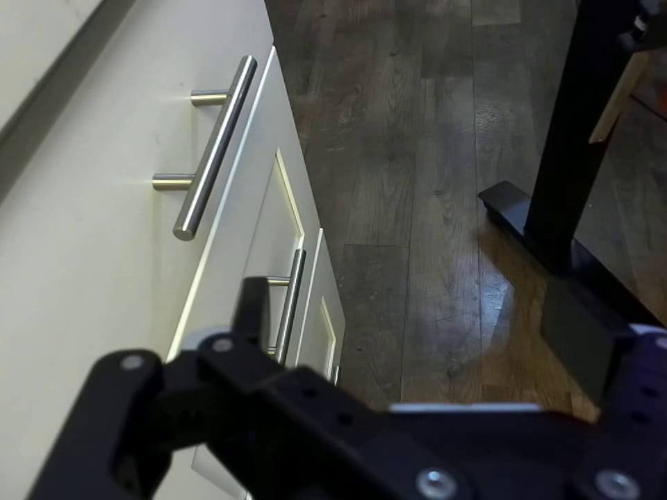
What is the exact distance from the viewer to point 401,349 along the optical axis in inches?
41.28

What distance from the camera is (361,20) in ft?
5.76

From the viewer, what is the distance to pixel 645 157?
4.102 ft

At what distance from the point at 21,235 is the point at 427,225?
42.71 inches

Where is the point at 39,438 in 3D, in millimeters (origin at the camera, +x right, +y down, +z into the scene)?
(-121, 78, 205)

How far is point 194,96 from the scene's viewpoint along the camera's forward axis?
1.086ft

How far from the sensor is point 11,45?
17.0 cm

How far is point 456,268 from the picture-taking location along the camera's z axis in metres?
1.14

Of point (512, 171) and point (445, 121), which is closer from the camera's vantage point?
point (512, 171)

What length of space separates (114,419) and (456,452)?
59 mm

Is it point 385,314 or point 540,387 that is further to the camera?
point 385,314

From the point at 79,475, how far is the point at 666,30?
563 millimetres

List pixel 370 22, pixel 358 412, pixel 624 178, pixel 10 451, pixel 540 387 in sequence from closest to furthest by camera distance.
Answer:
pixel 358 412 < pixel 10 451 < pixel 540 387 < pixel 624 178 < pixel 370 22

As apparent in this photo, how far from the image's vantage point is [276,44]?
1.75 meters

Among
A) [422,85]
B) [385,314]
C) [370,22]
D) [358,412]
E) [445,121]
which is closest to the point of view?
[358,412]

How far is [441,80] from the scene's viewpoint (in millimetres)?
1521

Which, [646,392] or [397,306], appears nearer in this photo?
[646,392]

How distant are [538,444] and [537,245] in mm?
1016

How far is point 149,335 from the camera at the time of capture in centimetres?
28.9

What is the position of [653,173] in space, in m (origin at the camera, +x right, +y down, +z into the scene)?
(0.744, -0.177, 1.220)

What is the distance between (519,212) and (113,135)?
97.0 cm

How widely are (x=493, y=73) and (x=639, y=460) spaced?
62.52 inches

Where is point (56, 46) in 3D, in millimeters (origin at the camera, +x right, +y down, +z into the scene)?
(-106, -78, 191)
